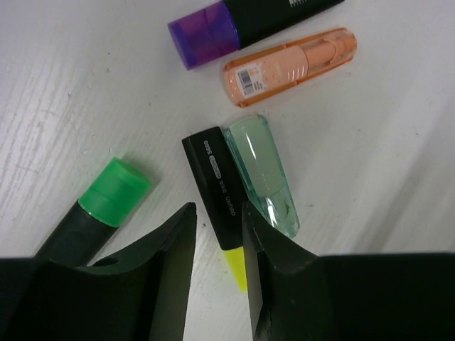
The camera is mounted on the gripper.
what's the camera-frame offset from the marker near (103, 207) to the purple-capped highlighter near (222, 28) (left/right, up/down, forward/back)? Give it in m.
0.064 meters right / 0.096 meters up / 0.003 meters back

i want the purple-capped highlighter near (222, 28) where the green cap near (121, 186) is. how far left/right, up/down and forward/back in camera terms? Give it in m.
0.055 meters left / 0.084 meters down / 0.004 meters forward

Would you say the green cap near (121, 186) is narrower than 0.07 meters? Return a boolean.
true

